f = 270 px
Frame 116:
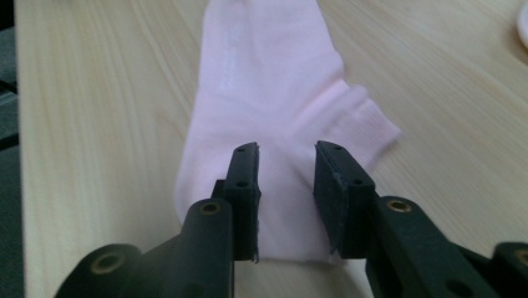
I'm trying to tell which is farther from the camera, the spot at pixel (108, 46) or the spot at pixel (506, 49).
the spot at pixel (108, 46)
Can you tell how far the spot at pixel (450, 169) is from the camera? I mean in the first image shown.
approx. 0.120 meters
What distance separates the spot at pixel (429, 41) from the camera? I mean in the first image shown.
approx. 0.151 meters
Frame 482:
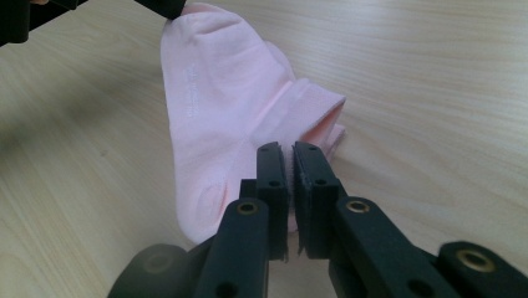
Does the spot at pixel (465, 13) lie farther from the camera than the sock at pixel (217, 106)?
yes
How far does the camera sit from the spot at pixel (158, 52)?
approx. 0.288 meters
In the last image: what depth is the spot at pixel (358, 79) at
approx. 0.192 meters
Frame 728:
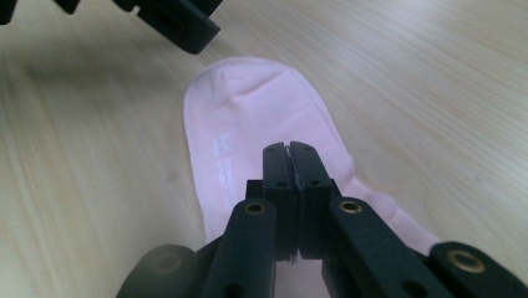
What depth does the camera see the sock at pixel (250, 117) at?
approx. 0.166 meters
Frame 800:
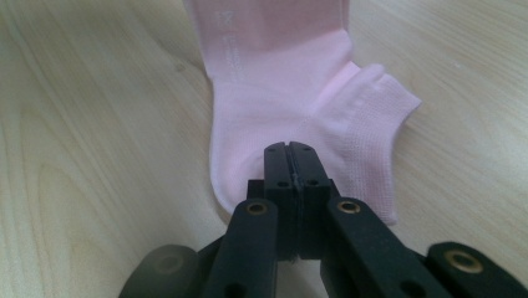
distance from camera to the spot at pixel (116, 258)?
approx. 0.103 meters
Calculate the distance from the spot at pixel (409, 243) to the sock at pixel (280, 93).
approx. 0.085 meters
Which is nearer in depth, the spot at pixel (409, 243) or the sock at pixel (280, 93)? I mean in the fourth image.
the spot at pixel (409, 243)
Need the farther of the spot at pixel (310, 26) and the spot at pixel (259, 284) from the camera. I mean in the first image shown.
the spot at pixel (310, 26)
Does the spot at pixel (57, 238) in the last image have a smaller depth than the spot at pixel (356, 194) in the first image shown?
no
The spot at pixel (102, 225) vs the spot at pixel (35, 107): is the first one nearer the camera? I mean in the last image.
yes
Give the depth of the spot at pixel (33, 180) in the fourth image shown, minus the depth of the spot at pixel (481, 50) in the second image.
-0.063 meters
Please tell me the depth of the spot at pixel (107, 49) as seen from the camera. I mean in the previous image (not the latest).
approx. 0.217 meters
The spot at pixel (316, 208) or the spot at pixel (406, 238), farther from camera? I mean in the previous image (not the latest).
the spot at pixel (406, 238)
